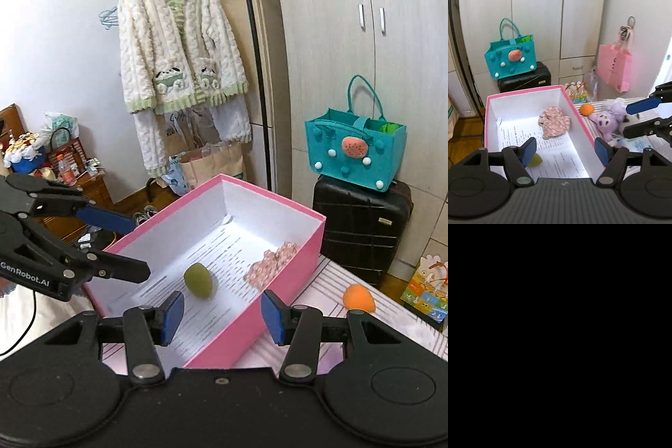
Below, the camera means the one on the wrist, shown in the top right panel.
How much is the width of the orange sponge at [586, 109]?
1.9 in
Can you tell how far the purple plush toy at [607, 121] is from the camera?
15.4 in
